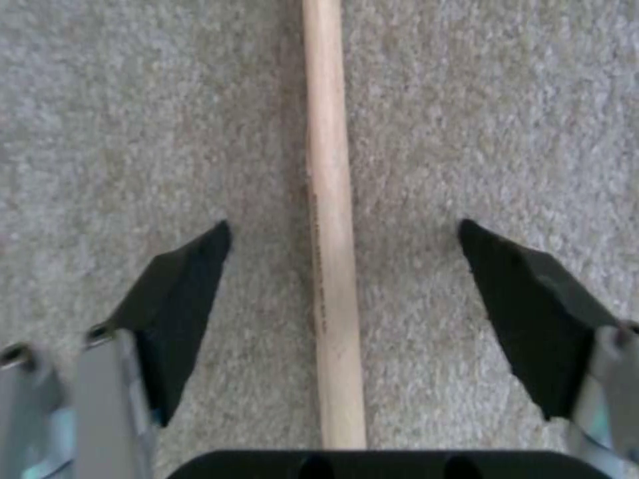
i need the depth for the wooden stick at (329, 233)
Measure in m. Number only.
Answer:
0.111
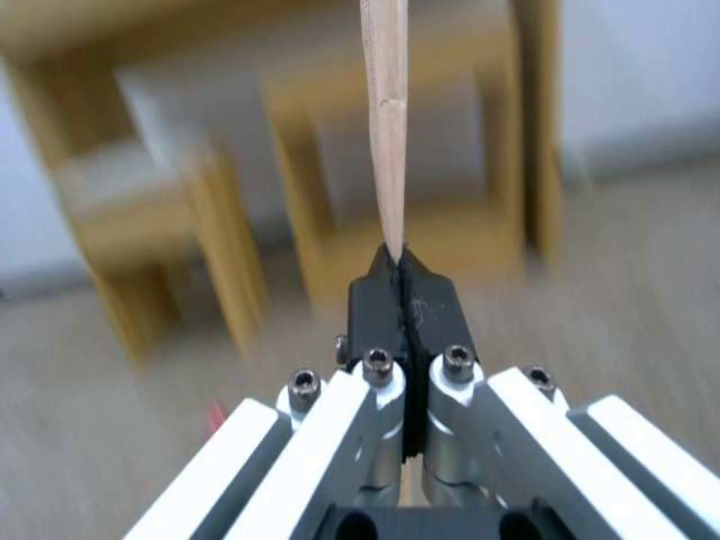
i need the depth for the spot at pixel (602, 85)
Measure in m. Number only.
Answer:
1.141
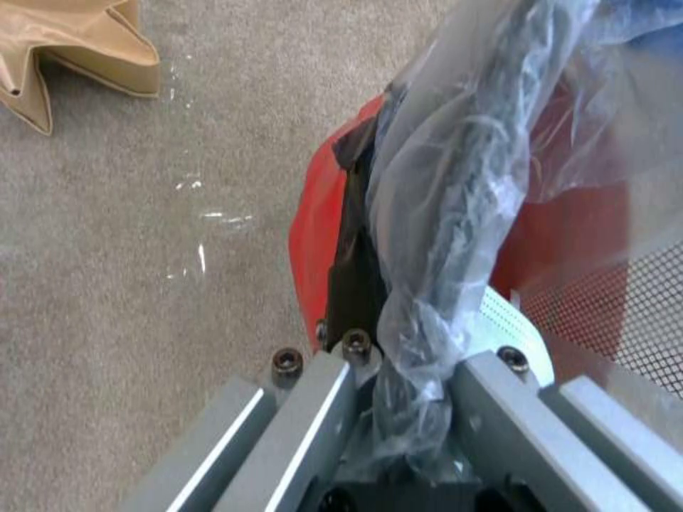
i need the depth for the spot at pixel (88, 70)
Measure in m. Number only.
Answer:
0.318
